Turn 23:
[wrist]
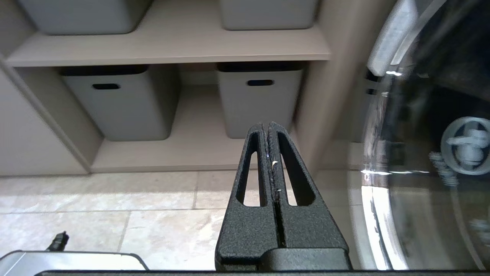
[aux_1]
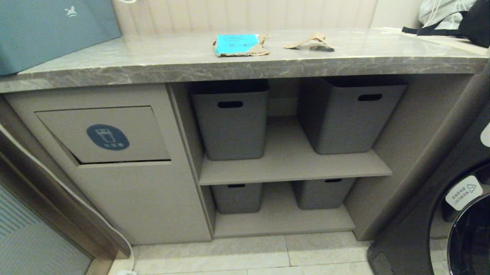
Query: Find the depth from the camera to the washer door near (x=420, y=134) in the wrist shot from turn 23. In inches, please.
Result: 11.3 inches
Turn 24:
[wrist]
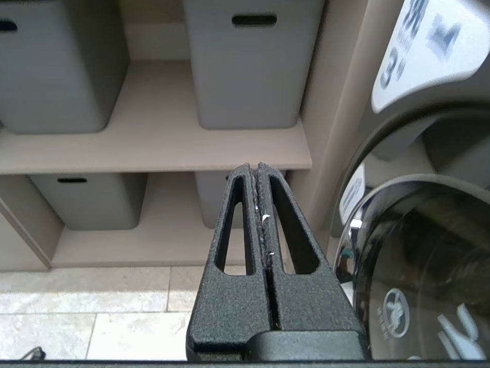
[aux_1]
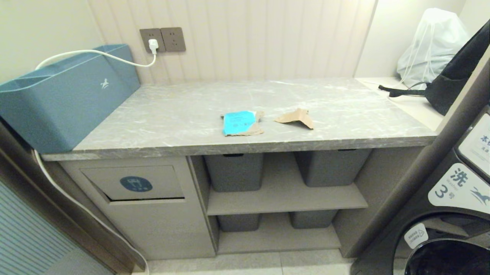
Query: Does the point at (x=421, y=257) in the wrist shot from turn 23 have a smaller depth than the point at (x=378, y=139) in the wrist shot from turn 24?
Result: yes
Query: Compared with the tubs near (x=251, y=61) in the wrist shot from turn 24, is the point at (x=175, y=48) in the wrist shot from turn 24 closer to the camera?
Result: no
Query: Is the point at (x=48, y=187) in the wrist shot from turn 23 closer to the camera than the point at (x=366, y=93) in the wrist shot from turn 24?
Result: no
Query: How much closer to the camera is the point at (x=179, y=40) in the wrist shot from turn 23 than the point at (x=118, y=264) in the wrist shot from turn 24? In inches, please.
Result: 15.8 inches
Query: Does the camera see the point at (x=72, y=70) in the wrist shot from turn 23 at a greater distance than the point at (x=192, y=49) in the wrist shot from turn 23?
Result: yes
